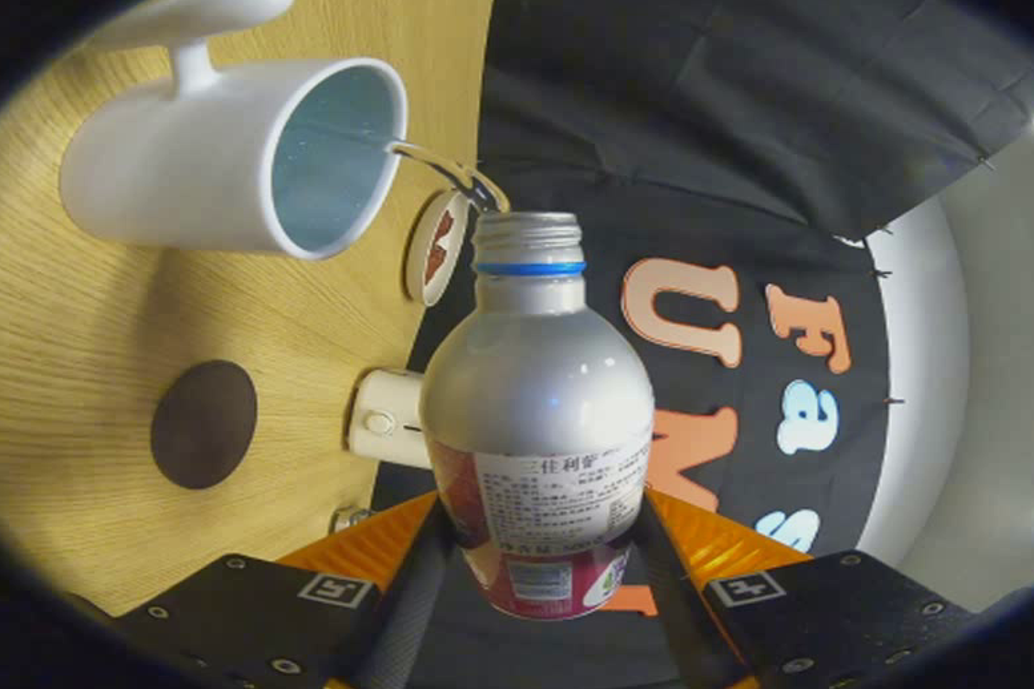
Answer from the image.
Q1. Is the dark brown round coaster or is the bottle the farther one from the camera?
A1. dark brown round coaster

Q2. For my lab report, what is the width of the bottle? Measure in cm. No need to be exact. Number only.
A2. 6

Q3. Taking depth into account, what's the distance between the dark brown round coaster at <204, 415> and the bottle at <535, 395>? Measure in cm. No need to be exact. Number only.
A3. 22

